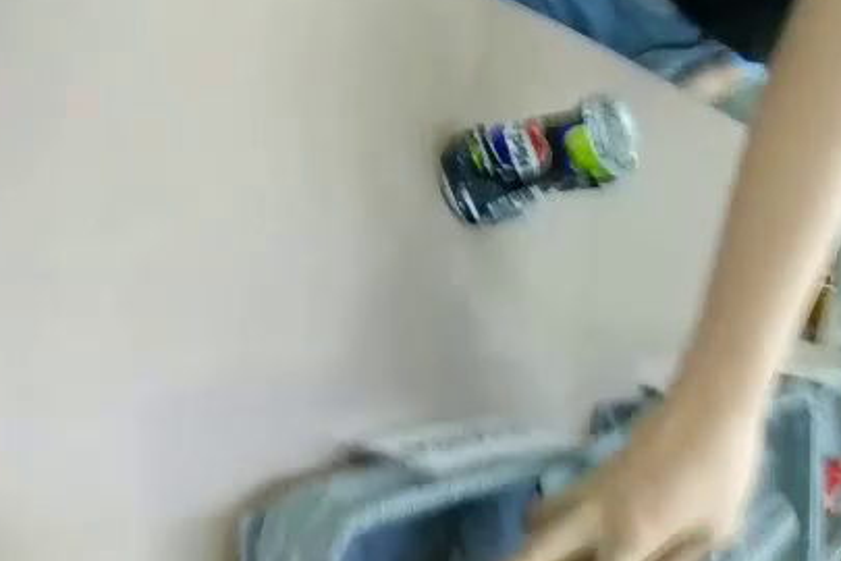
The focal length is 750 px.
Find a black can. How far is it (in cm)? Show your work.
Pixel: (495, 167)
Edge pixels: (442, 191), (632, 122)
Span in pixels = √((632 - 442)² + (191 - 122)²) = 202 px
Physical span ≈ 13.4 cm
Depth = focal length · physical span / span in pixels = 750 · 13.4 / 202 = 49.8 cm
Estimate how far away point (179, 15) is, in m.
0.354
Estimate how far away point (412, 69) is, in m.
0.482
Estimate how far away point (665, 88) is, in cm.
74.6
